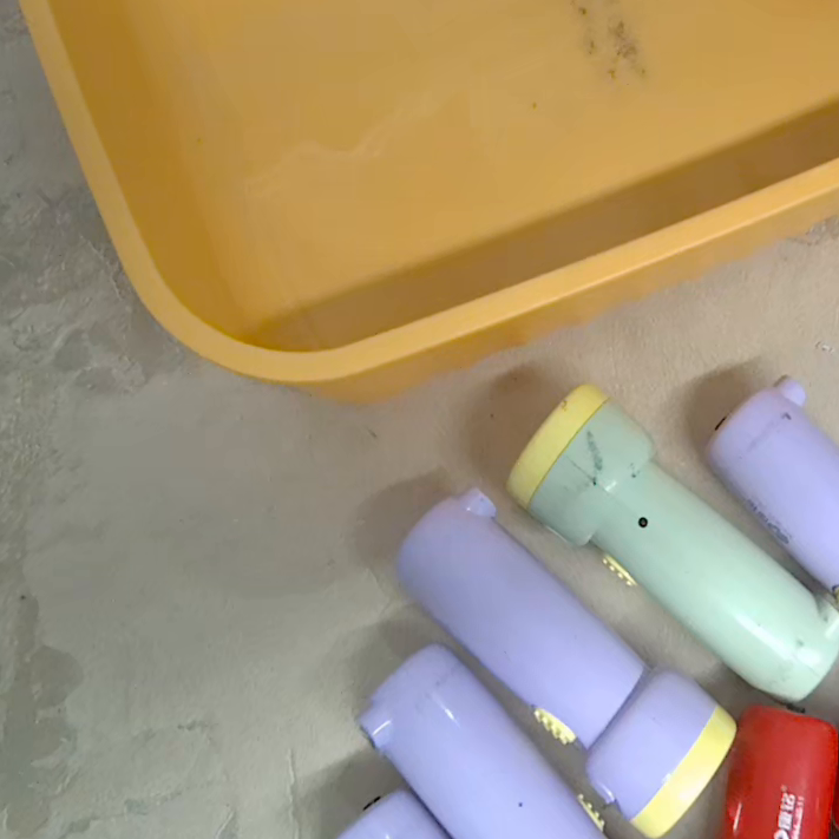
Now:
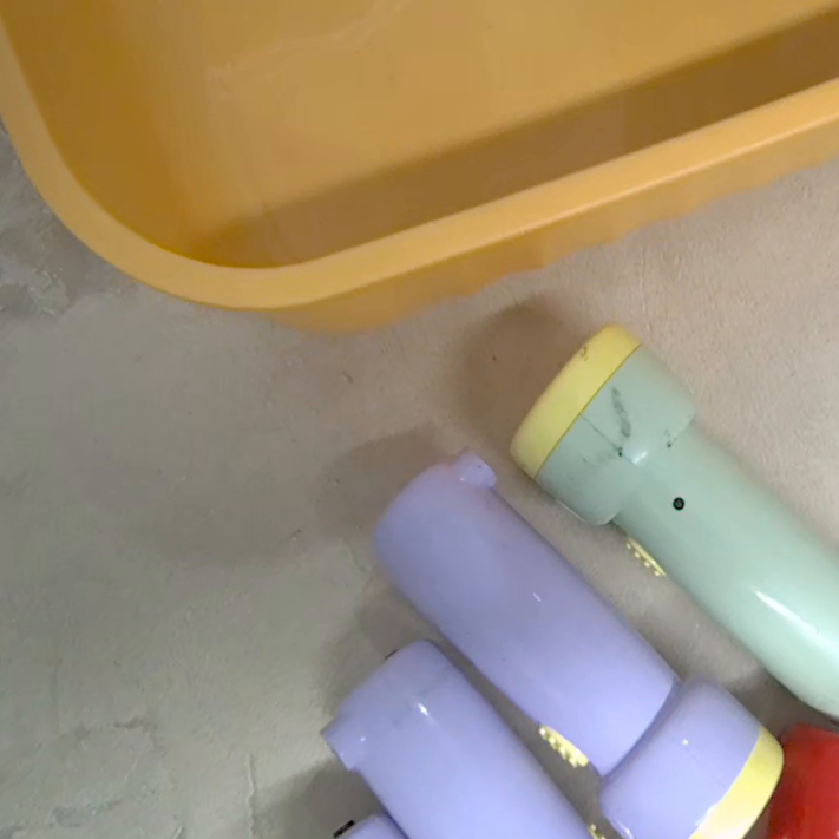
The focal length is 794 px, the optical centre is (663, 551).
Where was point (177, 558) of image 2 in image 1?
[231, 586]
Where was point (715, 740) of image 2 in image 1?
[676, 713]
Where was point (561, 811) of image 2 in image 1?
[552, 779]
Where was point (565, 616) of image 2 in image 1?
[555, 621]
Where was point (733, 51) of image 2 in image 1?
[680, 168]
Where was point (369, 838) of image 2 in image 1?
[393, 808]
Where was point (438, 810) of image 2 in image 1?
[451, 780]
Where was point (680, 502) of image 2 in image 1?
[644, 521]
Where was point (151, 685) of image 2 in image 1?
[208, 692]
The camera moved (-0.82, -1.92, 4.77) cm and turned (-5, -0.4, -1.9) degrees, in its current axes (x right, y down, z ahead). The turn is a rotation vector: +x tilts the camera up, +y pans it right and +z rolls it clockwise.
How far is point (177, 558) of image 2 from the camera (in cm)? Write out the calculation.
Match in image 1: (231, 586)
Lens distortion: small
Without the rotation = (231, 586) rotated by (5, 0.4, 1.9) degrees = (238, 502)
Disparity in x = 238 − 177 = 61 px
Pixels from centre = 238 − 663 = -425 px
Depth = (focal length × move right − pixels from centre × move ahead) ÷ disparity = (794 × (-0.82) − (-425) × 4.77) ÷ 61 = (-651.08 − (-2027.25)) ÷ 61 = 1376.17 ÷ 61 = 22.6 cm
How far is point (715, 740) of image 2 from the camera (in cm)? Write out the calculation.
Match in image 1: (676, 713)
Lens distortion: small, but non-square pixels can throw off triangulation
Estimated depth ≈ 20.1 cm
